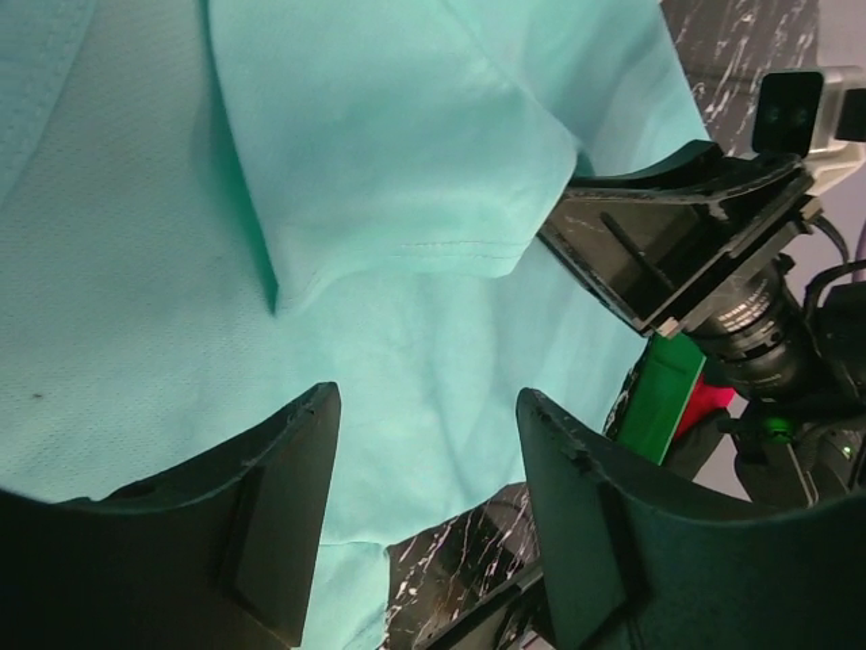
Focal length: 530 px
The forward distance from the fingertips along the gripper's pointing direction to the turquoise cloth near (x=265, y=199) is 4.7 cm.
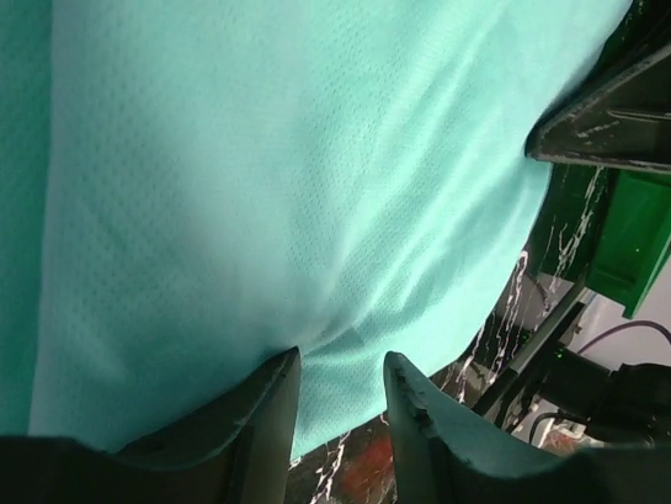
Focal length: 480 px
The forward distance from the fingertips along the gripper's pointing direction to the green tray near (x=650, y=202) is 26.0 cm.
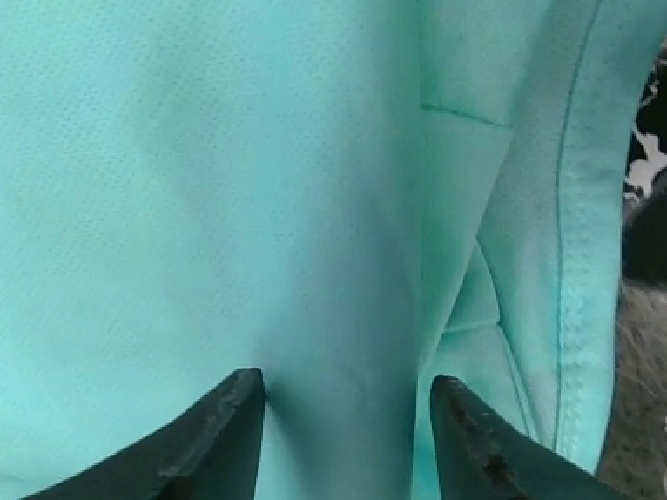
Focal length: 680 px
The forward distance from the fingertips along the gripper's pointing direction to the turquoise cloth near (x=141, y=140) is 4.0 cm.
